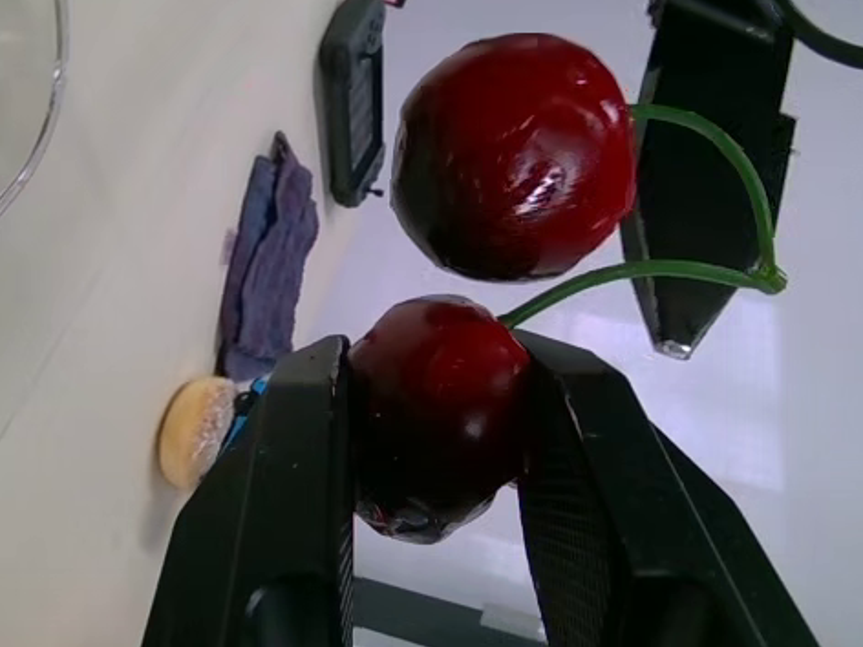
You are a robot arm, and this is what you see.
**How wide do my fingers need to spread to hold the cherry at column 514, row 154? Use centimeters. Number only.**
3.0

